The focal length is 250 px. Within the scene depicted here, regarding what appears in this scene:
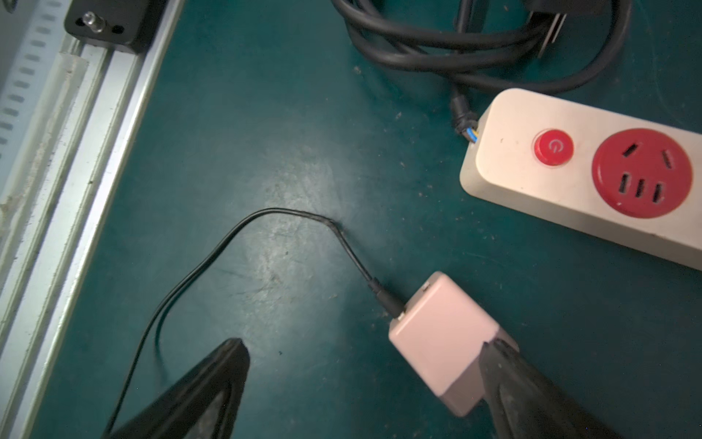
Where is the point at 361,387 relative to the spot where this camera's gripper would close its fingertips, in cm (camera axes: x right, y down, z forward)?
(0.2, 4.2, 4.6)

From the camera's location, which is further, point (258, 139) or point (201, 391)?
point (258, 139)

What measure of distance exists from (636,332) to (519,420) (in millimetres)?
110

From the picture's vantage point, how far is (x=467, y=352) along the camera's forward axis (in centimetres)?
11.2

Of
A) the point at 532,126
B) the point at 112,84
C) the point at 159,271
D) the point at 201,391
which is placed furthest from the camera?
the point at 112,84

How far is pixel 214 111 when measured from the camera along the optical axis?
0.182 m

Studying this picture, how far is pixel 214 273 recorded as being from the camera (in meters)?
0.163

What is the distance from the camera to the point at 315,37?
180mm

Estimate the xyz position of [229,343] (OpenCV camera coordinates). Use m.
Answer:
(-0.048, 0.045, 0.093)

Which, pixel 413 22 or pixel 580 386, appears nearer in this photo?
pixel 580 386

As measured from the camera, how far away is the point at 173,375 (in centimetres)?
15.6

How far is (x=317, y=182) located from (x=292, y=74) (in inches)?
3.11

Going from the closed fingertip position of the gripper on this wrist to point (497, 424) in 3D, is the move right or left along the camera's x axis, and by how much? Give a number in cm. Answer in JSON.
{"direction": "right", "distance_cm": 4.9}

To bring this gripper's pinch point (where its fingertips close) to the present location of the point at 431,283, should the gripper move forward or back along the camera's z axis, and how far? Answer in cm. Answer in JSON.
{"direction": "forward", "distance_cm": 3.0}

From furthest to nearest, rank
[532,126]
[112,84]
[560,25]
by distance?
[112,84] > [560,25] > [532,126]

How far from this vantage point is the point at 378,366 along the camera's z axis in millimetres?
142

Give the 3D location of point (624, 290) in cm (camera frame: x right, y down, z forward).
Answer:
(14.4, 3.8, 13.2)

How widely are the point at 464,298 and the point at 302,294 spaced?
0.093 metres

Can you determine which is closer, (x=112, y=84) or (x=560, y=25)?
(x=560, y=25)

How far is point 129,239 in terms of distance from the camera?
175 mm

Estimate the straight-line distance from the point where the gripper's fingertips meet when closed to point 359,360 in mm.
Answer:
56

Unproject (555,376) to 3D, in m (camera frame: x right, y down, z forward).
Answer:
(0.106, 0.080, 0.130)

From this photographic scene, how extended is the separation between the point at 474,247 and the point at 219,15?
0.815 ft

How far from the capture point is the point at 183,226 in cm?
17.1

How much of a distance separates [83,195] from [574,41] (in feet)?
1.165

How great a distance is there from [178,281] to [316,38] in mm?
186

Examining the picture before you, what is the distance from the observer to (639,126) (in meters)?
0.118
